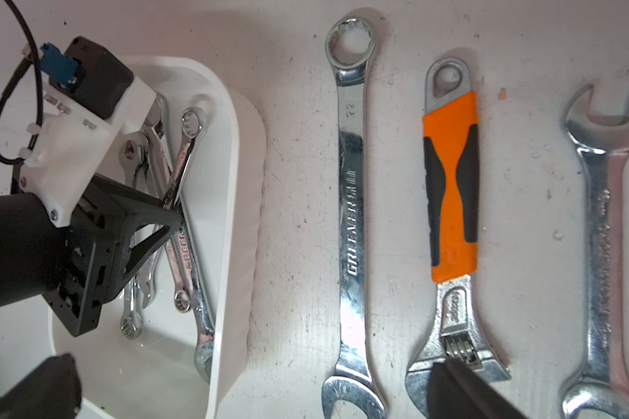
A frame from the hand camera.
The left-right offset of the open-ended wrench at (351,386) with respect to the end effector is 58 millimeters to the right.
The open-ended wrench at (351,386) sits 246 millimeters from the camera.
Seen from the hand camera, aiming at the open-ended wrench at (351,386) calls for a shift down.
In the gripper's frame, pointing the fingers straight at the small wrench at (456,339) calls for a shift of 114 millimeters to the right and 91 millimeters down.
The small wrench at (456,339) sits 172 millimeters from the gripper's fingertips.
